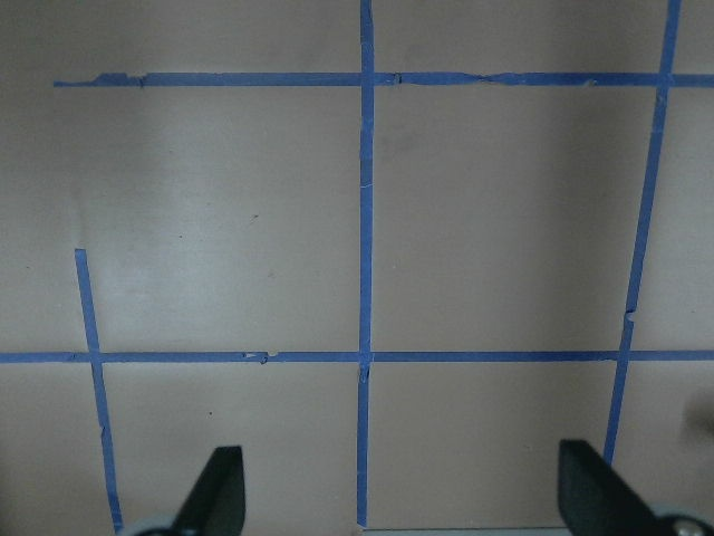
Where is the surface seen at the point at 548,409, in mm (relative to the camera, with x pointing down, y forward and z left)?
(133, 492, -180)

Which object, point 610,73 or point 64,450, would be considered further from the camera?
point 64,450

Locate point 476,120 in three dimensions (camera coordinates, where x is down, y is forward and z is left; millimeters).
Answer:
(-122, 421, -96)

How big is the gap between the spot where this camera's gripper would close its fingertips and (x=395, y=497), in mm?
394

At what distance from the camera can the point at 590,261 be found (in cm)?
45.4

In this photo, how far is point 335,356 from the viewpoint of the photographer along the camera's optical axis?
1.555ft

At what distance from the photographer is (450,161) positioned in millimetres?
429

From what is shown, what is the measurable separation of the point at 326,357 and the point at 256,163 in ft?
0.60

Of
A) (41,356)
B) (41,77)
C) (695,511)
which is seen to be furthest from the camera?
(695,511)

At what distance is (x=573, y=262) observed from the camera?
45.4 centimetres

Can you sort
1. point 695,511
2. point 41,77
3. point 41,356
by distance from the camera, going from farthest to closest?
point 695,511 → point 41,356 → point 41,77

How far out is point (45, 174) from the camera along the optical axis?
42.8 cm

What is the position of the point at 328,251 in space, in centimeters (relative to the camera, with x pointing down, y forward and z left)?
(-1.6, 44.8, 2.6)

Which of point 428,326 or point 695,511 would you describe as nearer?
point 428,326

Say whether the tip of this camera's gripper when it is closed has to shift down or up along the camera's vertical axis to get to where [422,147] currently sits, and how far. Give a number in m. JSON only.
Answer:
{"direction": "up", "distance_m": 0.158}

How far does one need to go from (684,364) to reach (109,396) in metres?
0.54

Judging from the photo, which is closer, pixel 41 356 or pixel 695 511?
pixel 41 356

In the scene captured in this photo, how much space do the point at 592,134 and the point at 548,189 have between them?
0.182 feet

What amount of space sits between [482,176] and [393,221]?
3.27 inches

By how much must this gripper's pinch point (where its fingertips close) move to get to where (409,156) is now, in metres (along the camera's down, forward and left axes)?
(-0.151, 0.268, -0.030)

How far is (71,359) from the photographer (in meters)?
0.47

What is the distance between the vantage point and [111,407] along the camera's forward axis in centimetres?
48.3

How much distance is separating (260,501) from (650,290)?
0.42 metres

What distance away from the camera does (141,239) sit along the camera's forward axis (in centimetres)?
44.2

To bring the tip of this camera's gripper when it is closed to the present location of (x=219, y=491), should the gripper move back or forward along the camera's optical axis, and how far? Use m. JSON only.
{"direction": "back", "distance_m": 0.039}

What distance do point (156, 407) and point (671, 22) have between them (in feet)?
1.79

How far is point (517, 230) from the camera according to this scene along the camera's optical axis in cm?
44.6
